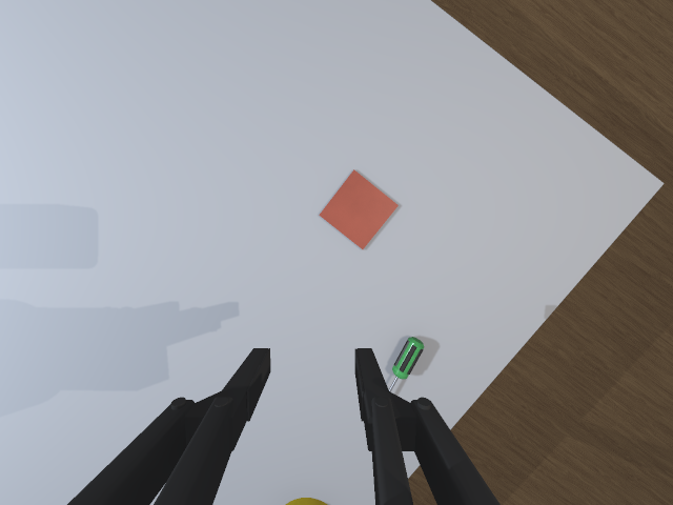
- Aligning with the tile. Lateral correction? Vertical correction? Roughly is fine.
- Right 4 centimetres / up 9 centimetres.
- Along the tool's pointing axis, how far past the tip is the tile? Roughly is fine.
- About 19 centimetres.
- I'm aiming for the screwdriver: left or right from here?
- Right.
- What translation, sideways and vertical only, points the jaws at point (246, 68)? Roughly is fine.
- Left 9 centimetres / up 25 centimetres.
